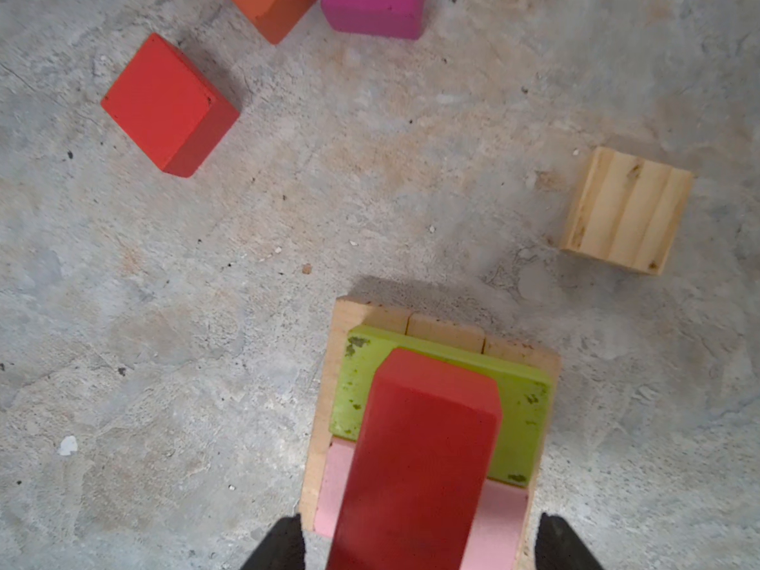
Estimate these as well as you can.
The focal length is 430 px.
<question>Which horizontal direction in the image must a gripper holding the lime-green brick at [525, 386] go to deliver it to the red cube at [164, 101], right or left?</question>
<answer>left</answer>
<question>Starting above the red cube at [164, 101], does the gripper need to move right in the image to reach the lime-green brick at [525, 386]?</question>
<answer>yes</answer>
